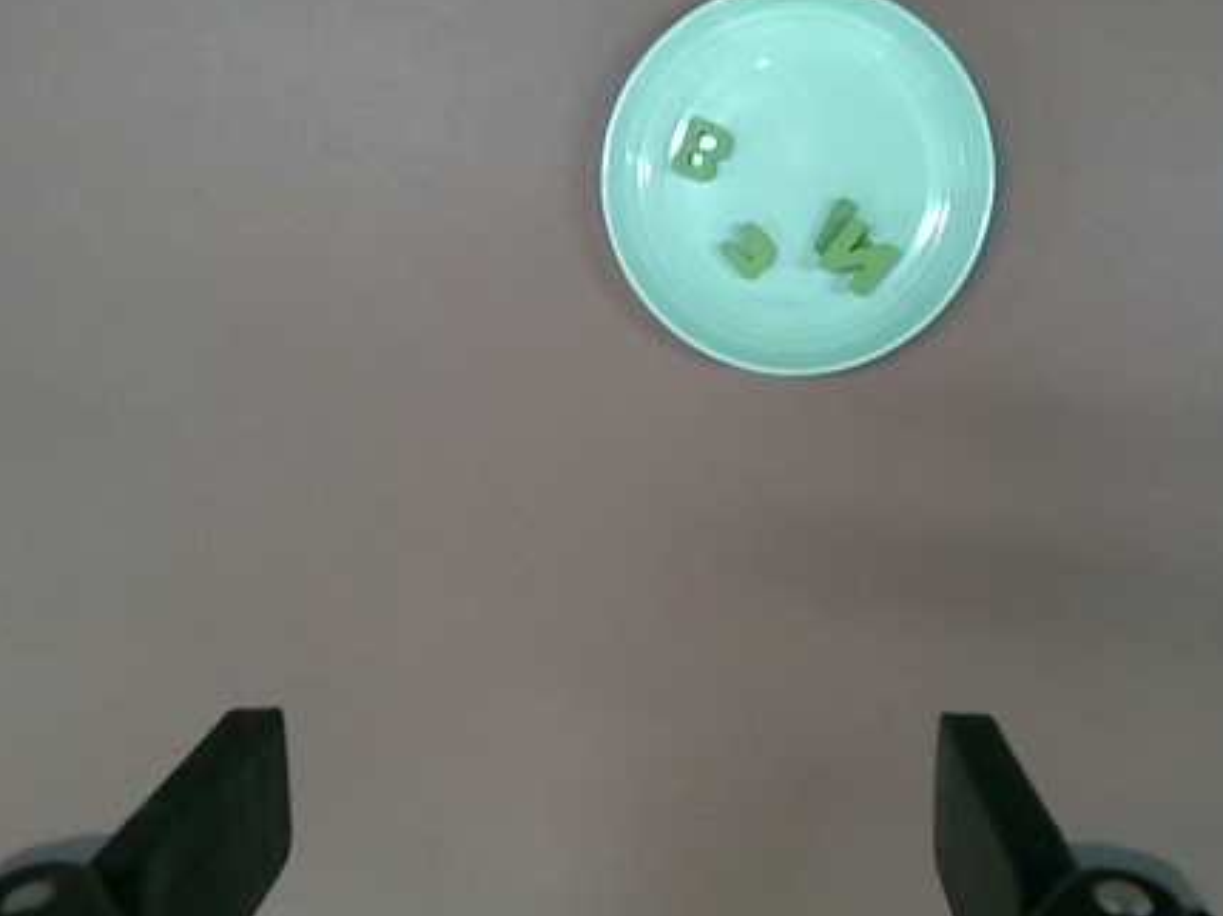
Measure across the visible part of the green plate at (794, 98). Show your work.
Physical size ~ 19.7 cm
Edges: (604, 177), (994, 177)
Apparent size = 994 - 604 = 390 px
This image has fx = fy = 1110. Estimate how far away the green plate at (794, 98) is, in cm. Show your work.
Depth = focal length * physical size / apparent size = 1110 * 19.7 / 390 = 56.1 cm
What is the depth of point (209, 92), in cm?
59.4
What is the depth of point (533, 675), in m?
0.629
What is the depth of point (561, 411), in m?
0.607
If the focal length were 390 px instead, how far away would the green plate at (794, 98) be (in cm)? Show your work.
Depth = focal length * physical size / apparent size = 390 * 19.7 / 390 = 19.7 cm
